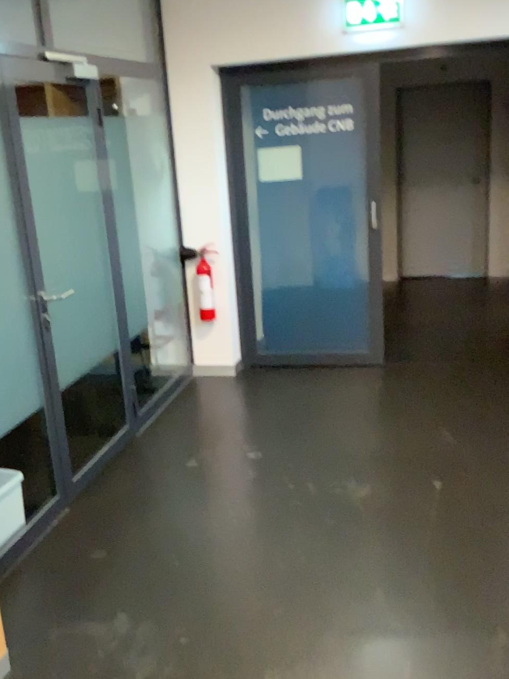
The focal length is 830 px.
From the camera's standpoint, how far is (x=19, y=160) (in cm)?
350

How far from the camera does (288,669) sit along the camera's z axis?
2581 mm

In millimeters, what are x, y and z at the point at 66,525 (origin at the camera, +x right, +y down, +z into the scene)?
(-860, 845, 3739)

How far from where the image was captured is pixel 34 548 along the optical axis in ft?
11.4

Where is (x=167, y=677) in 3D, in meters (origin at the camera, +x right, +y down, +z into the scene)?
(-0.27, 1.07, 2.58)

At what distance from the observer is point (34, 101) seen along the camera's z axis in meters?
3.67

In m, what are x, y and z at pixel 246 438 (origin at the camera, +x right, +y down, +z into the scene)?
(-0.05, 0.56, 4.63)

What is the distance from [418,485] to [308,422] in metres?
1.06

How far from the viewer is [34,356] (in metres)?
3.66

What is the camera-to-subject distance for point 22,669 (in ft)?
8.81

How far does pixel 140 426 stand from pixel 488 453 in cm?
203

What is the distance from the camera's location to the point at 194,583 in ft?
10.3

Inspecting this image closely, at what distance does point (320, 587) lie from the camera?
10.0 feet

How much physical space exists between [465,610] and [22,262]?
2.27m

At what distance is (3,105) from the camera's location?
3467 mm
